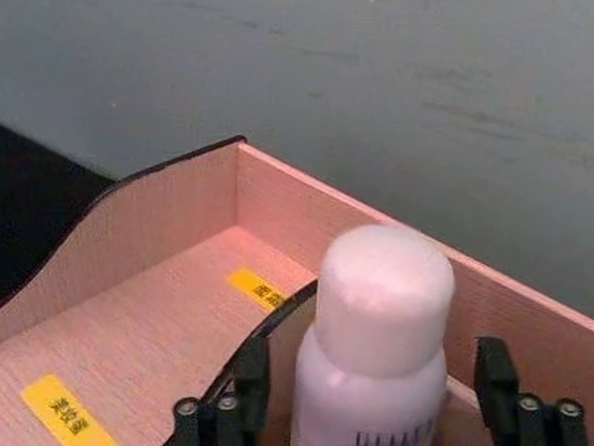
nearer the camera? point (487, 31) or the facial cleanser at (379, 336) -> facial cleanser at (379, 336)
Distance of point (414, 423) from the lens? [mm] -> 157
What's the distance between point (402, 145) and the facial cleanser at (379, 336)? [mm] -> 217
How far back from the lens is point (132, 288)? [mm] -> 300
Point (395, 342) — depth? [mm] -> 145
